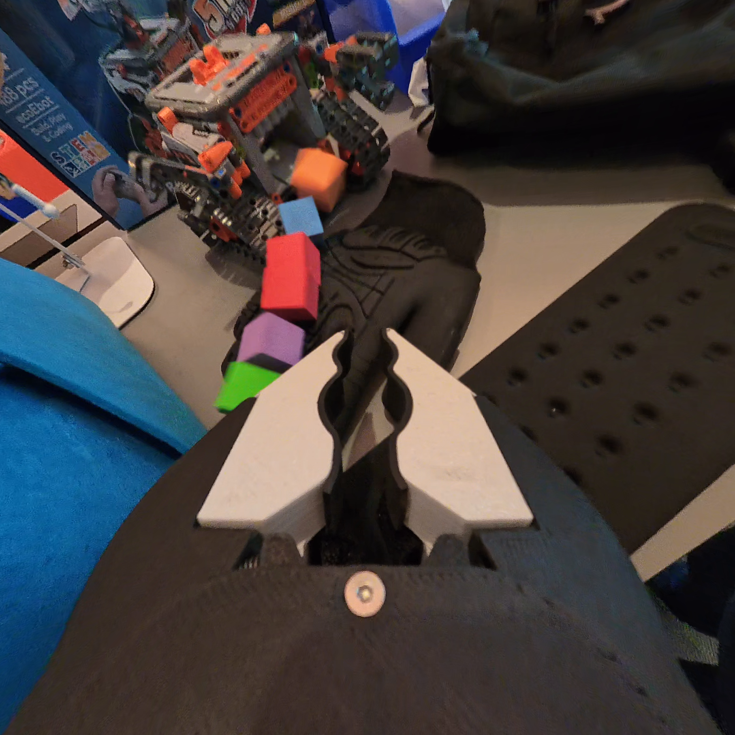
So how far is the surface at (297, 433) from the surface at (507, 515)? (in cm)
5.0 cm
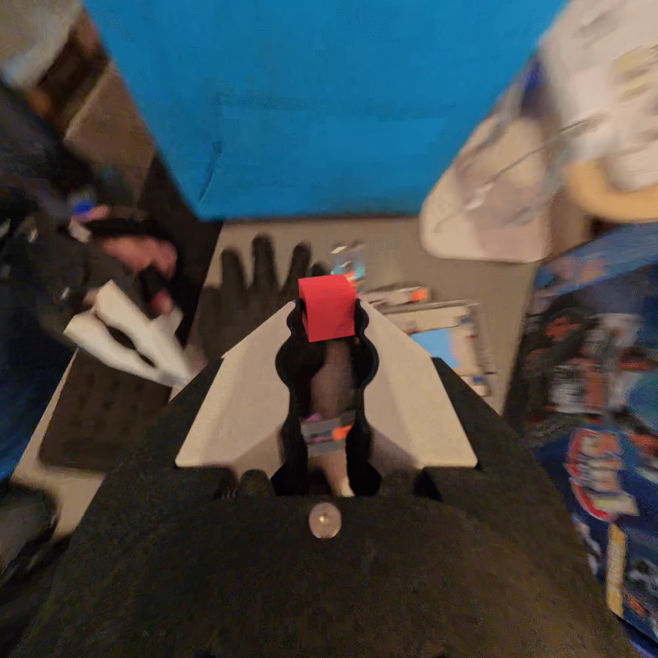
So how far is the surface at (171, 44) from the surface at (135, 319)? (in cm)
18.2 cm
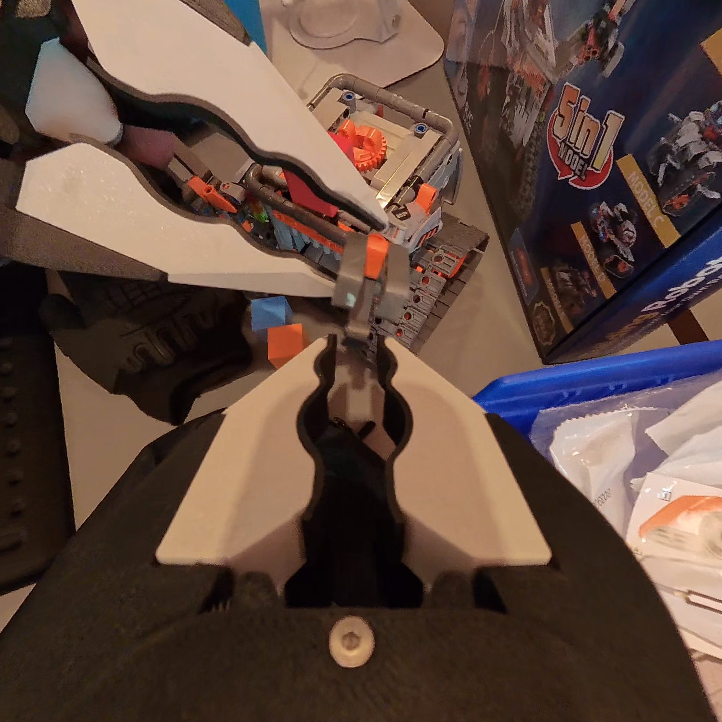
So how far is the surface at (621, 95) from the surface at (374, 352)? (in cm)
18.4 cm
